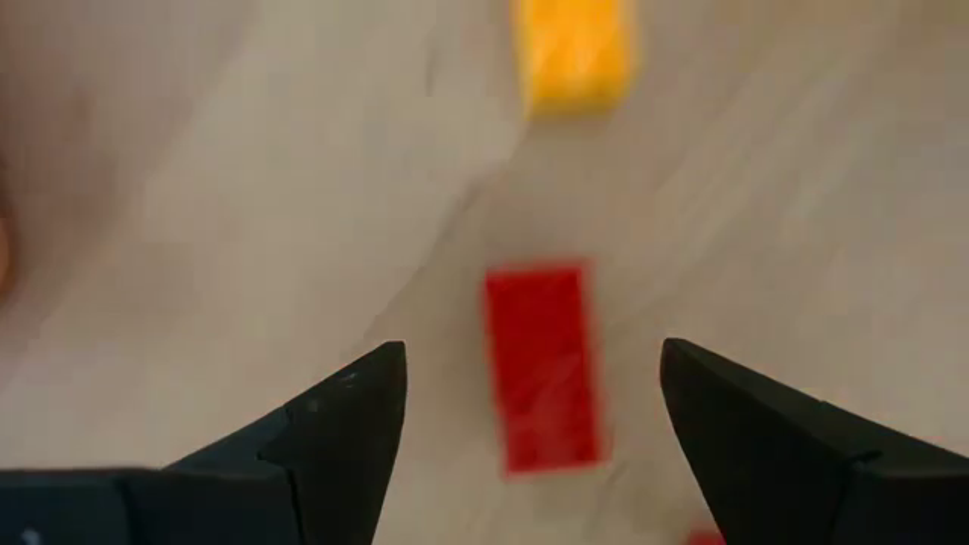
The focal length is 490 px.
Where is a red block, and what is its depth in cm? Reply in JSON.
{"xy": [541, 368], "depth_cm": 14.1}
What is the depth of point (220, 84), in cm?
15.5
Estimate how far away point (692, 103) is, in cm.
15.4
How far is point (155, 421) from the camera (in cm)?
16.3
